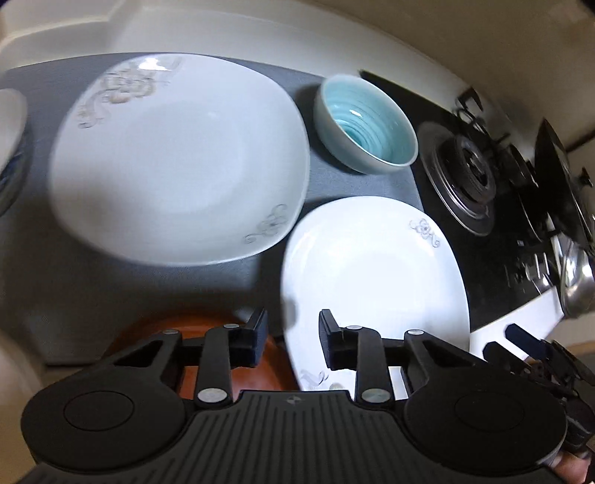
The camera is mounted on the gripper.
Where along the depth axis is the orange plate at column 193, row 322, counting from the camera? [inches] 6.4 inches
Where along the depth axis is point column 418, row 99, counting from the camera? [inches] 15.6 inches
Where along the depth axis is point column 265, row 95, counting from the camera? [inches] 8.4 inches
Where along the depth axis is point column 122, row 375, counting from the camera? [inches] 2.4 inches
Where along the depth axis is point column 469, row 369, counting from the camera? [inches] 2.5 inches
